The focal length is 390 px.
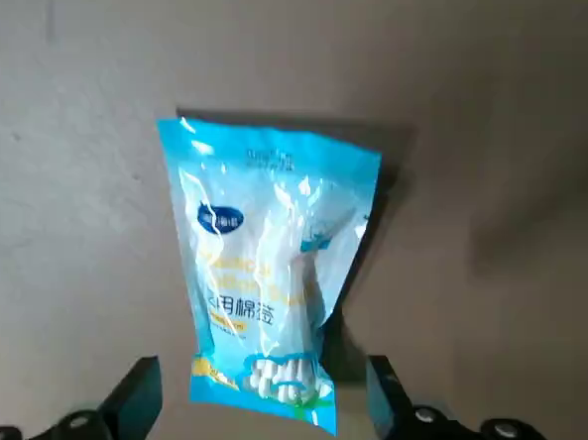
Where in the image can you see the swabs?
(268, 265)

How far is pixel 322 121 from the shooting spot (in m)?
0.154

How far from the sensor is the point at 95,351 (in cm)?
24.7

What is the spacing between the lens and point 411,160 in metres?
0.156

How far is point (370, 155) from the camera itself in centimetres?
14.6

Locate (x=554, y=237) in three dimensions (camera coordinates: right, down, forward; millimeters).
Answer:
(112, 7, 165)

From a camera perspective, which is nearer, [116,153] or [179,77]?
[179,77]

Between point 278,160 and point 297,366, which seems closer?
point 278,160

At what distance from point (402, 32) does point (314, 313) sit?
127mm

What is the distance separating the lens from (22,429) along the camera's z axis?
1.030 feet

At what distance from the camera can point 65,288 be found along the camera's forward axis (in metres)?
0.221

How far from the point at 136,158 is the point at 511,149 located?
15.7 centimetres

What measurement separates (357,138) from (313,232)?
0.044 m

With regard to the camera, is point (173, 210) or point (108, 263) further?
point (108, 263)

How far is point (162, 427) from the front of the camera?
0.283 m

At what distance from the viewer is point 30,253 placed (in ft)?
0.691

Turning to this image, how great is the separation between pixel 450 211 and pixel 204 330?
140 millimetres

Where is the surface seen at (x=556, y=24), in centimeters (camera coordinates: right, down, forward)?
(8.6, -6.4, 12.8)
